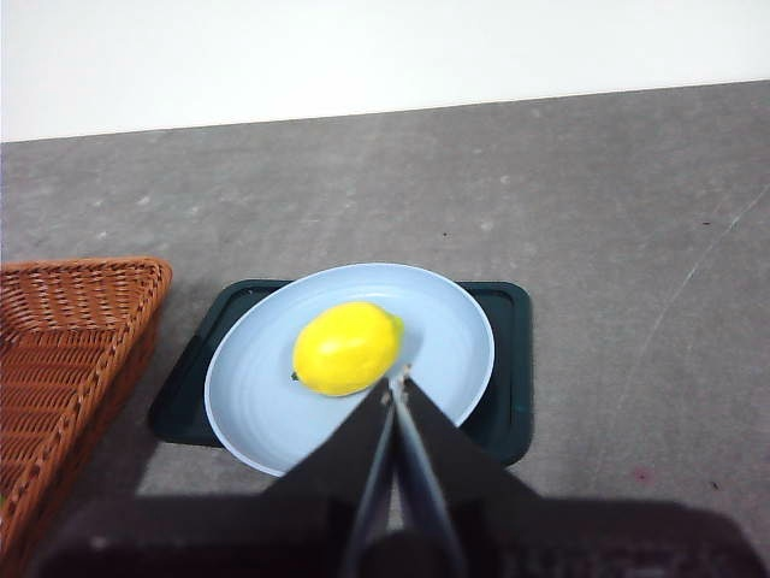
Relative to the tray near (498, 424), the basket near (78, 319) is on the left in the image.
To reach the basket near (78, 319), the plate near (266, 416) would have to move horizontally in the image, toward the left.
In this photo, the way the lemon must go, left or right, to reach the basket near (78, 319) is left.
